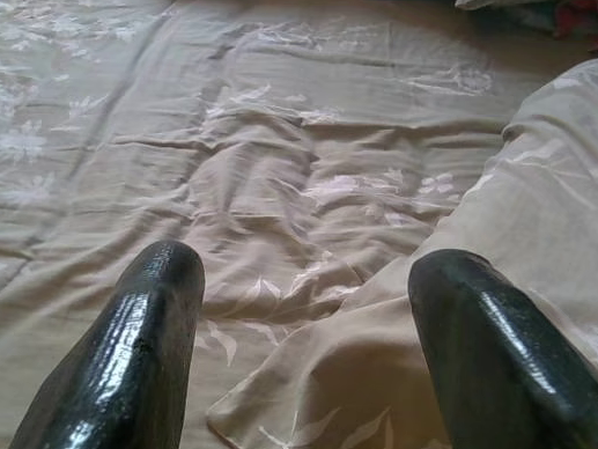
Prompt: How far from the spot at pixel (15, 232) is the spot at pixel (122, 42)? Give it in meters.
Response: 0.446 meters

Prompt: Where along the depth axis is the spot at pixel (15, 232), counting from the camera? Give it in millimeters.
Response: 499 millimeters

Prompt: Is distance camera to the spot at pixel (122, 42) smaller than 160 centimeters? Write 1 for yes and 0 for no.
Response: 1

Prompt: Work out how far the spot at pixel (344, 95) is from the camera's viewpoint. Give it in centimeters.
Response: 72.9 centimeters

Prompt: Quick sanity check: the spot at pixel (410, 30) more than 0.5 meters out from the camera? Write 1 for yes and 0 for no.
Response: 1

